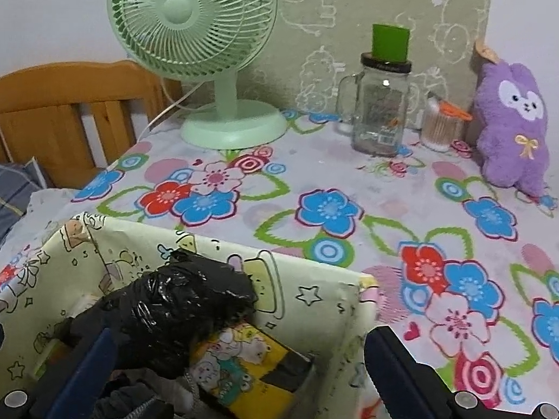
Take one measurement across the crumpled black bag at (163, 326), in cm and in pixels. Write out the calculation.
Real span ≈ 5.0 cm
Endpoints: (134, 280), (189, 366)
Apparent span = sqrt((189 - 134)^2 + (366 - 280)^2) = 102 px
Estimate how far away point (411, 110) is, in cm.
51.1
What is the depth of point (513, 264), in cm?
27.6
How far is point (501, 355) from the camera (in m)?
0.21
